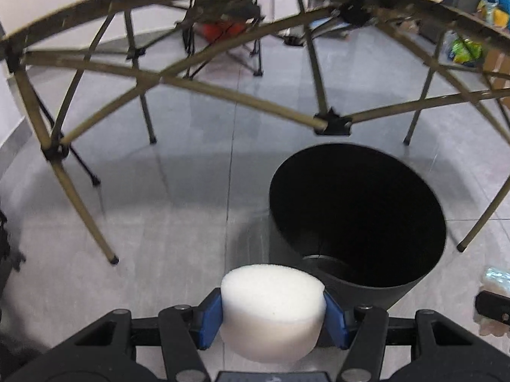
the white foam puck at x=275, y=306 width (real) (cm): 4.7
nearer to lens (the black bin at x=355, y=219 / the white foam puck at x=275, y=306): white foam puck
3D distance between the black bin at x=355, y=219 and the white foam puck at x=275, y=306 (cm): 38.9
